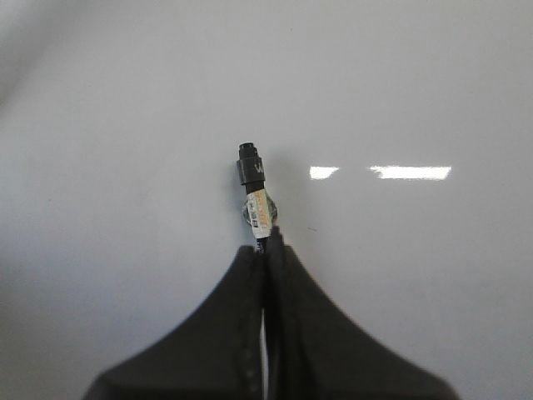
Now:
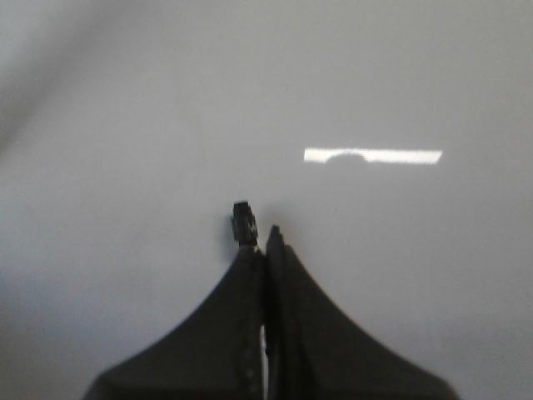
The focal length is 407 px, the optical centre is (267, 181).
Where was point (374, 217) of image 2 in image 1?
[386, 158]
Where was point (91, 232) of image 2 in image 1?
[92, 188]
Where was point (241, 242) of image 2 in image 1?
[248, 183]
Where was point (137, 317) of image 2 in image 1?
[143, 273]
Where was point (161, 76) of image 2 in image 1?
[160, 27]
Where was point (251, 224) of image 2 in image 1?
[257, 165]
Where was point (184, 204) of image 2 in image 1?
[188, 154]
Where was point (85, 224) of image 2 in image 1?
[86, 180]
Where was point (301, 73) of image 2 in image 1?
[303, 17]
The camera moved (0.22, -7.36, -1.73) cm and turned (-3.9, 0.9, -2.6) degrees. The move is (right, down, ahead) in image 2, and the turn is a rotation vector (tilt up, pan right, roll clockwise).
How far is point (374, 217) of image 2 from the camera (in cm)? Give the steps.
Match in image 1: (386, 158)
Lens distortion: small
Without the rotation = (386, 158) rotated by (3.9, -0.9, 2.6) degrees = (381, 136)
Parallax in y = 136 - 217 = -81 px
Pixels from centre = 136 - 181 = -45 px
Depth = (focal length × move down - pixels from centre × move ahead) / parallax = (407 × (-7.36) - (-45) × (-1.73)) / (-81) = (-2995.52 - 77.85) / (-81) = -3073.37 / (-81) = 37.9 cm
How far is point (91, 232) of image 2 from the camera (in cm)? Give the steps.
Match in image 1: (92, 188)
Lens distortion: small
Without the rotation = (92, 188) rotated by (3.9, -0.9, 2.6) degrees = (85, 152)
Parallax in y = 152 - 232 = -80 px
Pixels from centre = 152 - 181 = -29 px
Depth = (focal length × move down - pixels from centre × move ahead) / parallax = (407 × (-7.36) - (-29) × (-1.73)) / (-80) = (-2995.52 - 50.17) / (-80) = -3045.69 / (-80) = 38.1 cm
